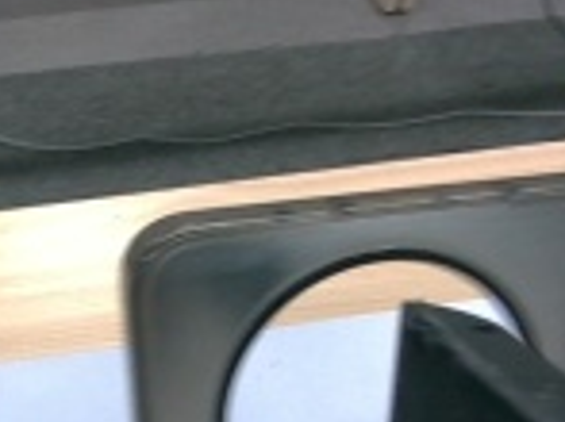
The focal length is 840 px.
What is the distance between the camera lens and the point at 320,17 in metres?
1.741

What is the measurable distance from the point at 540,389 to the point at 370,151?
1359mm

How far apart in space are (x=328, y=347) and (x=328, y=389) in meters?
0.017

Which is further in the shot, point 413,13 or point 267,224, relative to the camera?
point 413,13

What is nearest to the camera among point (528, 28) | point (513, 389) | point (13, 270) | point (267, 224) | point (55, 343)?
point (513, 389)

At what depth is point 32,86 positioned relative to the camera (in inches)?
58.79

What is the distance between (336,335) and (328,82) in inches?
51.88

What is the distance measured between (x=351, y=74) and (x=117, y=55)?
432 millimetres

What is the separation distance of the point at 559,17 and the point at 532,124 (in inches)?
14.55

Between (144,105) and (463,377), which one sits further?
(144,105)

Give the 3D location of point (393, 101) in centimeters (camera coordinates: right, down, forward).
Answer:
(18.3, -18.6, 154.7)

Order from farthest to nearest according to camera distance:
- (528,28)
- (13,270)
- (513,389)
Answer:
1. (528,28)
2. (13,270)
3. (513,389)

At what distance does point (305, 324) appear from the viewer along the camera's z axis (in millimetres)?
285

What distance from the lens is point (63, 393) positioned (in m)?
0.252

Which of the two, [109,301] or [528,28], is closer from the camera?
[109,301]

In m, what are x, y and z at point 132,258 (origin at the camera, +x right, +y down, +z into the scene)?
(-0.020, 0.006, 0.113)

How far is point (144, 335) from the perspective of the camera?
11.5cm

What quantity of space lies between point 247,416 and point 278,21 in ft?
5.000

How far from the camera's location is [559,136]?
4.953 ft

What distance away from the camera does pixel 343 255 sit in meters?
0.125

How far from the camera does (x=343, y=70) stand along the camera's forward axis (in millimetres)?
1603

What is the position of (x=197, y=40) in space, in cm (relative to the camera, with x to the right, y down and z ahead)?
(-16.8, -32.5, 164.1)

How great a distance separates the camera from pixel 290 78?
1.570 metres
